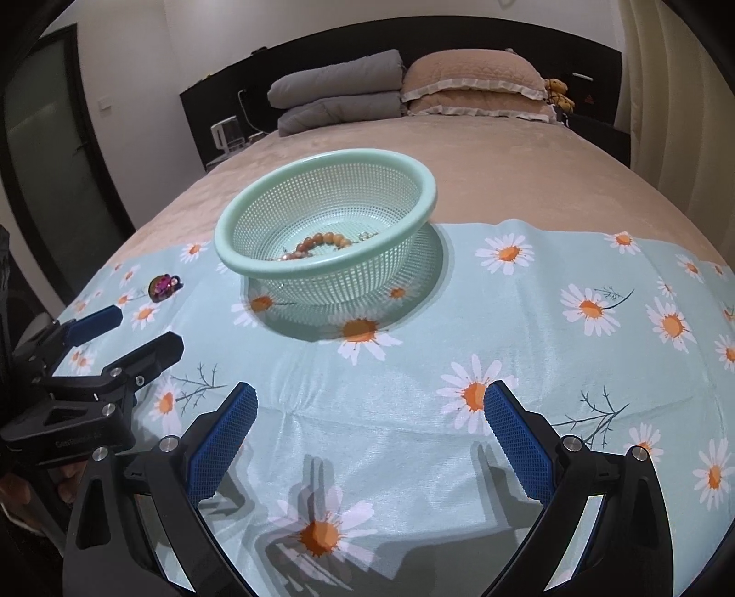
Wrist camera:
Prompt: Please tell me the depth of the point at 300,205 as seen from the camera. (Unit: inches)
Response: Around 13 in.

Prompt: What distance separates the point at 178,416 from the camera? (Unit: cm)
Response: About 18 cm.

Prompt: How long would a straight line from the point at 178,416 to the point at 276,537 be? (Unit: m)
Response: My estimate is 0.13 m.

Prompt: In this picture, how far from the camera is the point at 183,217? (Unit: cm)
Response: Close to 55 cm.

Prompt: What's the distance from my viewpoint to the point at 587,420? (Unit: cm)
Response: It's 13 cm away.

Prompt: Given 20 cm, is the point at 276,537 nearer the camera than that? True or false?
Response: True.

